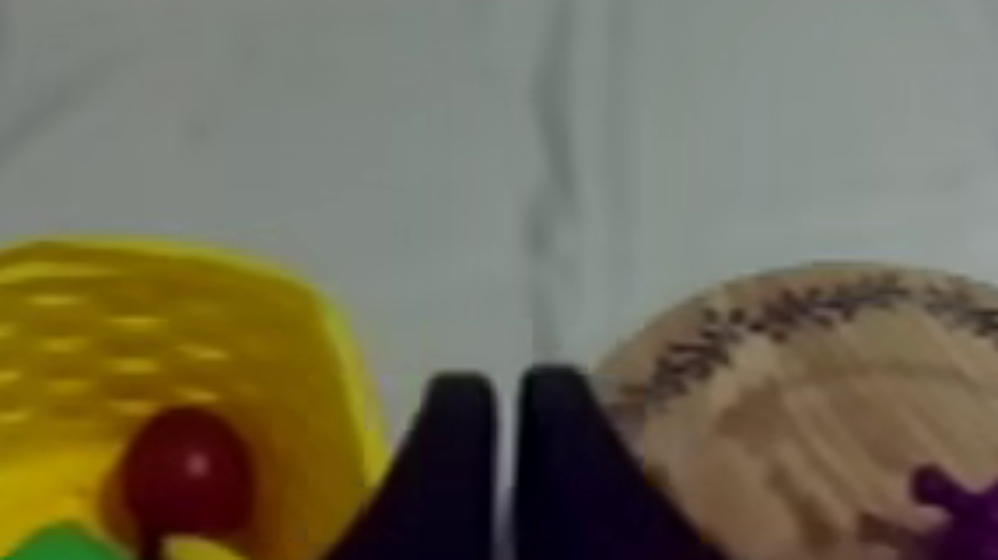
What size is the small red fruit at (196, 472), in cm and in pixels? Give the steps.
Real size ≈ 4.6 cm
Edges: (124, 484), (249, 464)
Apparent size = √((249 - 124)² + (484 - 464)²) = 127 px
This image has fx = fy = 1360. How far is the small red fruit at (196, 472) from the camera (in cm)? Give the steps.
Distance from the camera = focal length × real size / apparent size = 1360 × 4.6 / 127 = 49.3 cm
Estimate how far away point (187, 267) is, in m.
0.442
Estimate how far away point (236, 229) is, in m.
0.604
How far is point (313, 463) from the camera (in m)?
0.444
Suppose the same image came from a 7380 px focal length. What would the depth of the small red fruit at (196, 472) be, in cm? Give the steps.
Distance from the camera = focal length × real size / apparent size = 7380 × 4.6 / 127 = 267.3 cm
